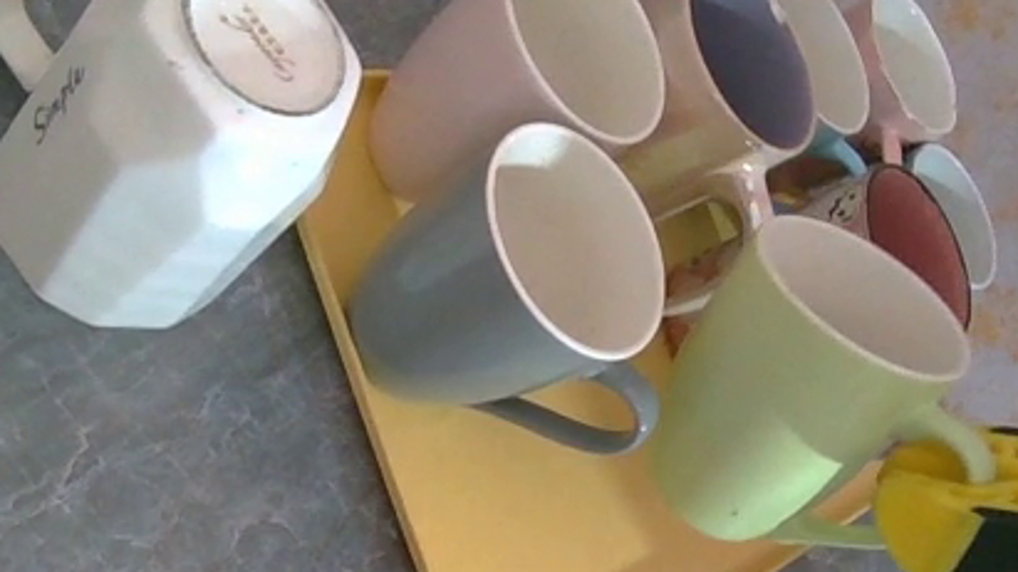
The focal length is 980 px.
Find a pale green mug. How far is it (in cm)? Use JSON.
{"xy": [821, 360], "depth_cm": 30.6}
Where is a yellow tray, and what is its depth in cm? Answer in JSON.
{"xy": [551, 555], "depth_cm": 41.1}
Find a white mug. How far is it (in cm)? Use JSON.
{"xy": [177, 130], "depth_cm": 23.8}
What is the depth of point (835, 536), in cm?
35.5
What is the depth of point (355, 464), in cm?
36.6
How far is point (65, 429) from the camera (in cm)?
30.2
